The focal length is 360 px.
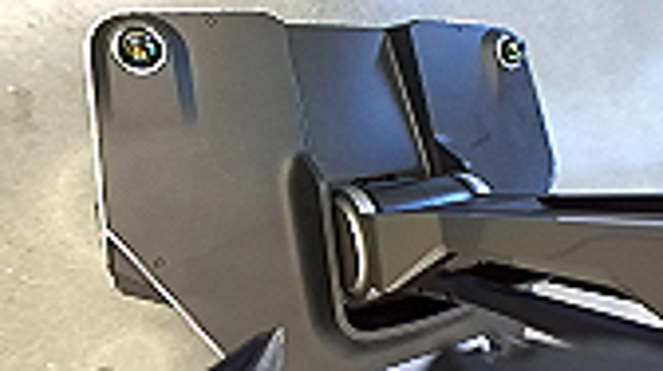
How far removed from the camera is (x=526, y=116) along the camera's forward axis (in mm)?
585

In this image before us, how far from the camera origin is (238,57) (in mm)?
431

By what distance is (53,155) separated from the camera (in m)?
0.615

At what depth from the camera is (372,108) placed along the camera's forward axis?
525mm

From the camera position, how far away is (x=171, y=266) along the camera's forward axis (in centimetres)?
37.3

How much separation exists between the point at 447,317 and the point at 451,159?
0.700ft

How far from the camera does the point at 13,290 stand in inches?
23.44

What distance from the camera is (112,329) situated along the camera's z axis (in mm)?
640

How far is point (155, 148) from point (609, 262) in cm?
39.7

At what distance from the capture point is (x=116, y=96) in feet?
1.240

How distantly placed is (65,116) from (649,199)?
0.787 m

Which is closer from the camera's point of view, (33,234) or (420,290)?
(420,290)

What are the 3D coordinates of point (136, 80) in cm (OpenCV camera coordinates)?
(-21.1, -11.3, 38.7)

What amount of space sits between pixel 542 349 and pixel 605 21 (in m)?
1.435

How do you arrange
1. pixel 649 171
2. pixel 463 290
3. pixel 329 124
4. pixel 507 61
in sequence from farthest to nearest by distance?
pixel 649 171 → pixel 507 61 → pixel 329 124 → pixel 463 290

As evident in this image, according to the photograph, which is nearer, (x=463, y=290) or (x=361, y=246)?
(x=463, y=290)

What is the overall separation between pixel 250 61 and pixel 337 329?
0.330m

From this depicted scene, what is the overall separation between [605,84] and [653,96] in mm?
236

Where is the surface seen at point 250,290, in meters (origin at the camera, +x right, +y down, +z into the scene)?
(-0.088, 0.114, 0.389)

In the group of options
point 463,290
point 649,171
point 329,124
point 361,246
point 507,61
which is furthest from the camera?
point 649,171

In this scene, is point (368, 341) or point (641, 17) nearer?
point (368, 341)

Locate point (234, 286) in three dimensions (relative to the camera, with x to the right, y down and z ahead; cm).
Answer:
(-10.4, 10.8, 38.5)

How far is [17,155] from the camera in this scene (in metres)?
0.598
